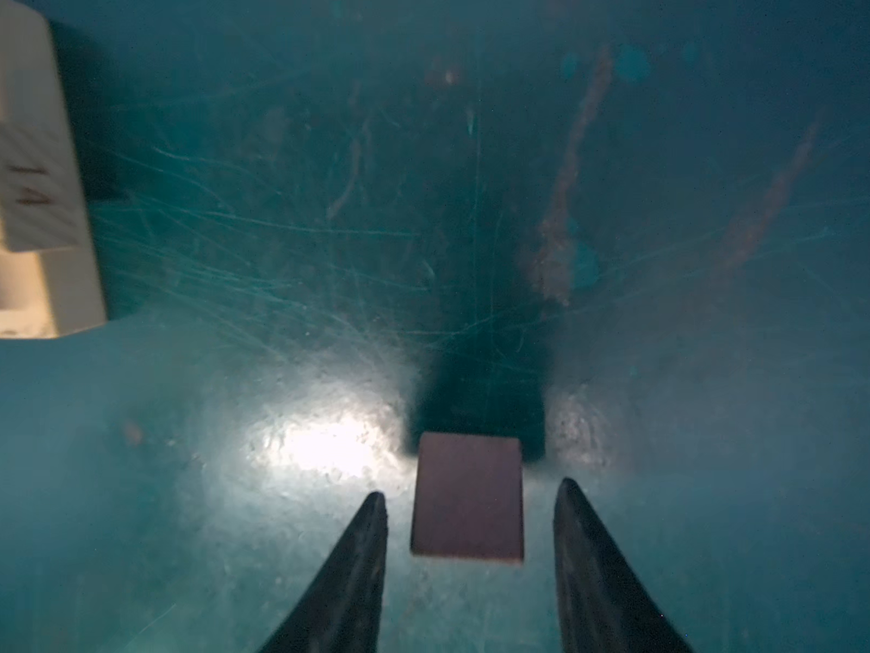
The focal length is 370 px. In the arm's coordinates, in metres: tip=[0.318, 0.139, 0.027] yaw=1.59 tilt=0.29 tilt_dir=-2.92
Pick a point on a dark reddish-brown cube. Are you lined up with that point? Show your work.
Dark reddish-brown cube: pixel (470, 468)
Going straight down, the gripper lands at: (448, 508)
Gap right in the image: about 0.006 m
Gap up in the image: about 0.006 m
Image right, in the arm's axes = (cos(yaw), sin(yaw)) = (cos(1.59), sin(1.59)) = (-0.019, 1.000)
Image up, in the arm's axes = (-sin(yaw), cos(yaw)) = (-1.000, -0.019)
Move = gap right * image right + gap up * image up = 0.006 * (-0.019, 1.000) + 0.006 * (-1.000, -0.019) = (-0.006, 0.006) m
Target = tip + move = (0.318, 0.139) + (-0.006, 0.006) = (0.312, 0.145) m
Length of the move = sqrt((-0.006)^2 + 0.006^2) = 0.008 m
Lined up (within 0.02 m)? 0.008 < 0.02, so yes
